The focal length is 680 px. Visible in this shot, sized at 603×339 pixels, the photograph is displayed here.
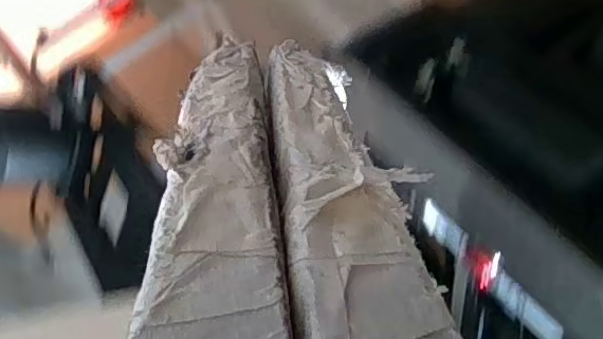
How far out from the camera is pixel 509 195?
39.0 cm

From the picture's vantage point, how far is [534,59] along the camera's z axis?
17.87 inches

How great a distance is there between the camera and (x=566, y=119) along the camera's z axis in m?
0.410

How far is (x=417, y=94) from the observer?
438 millimetres

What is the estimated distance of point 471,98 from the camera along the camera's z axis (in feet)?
1.403
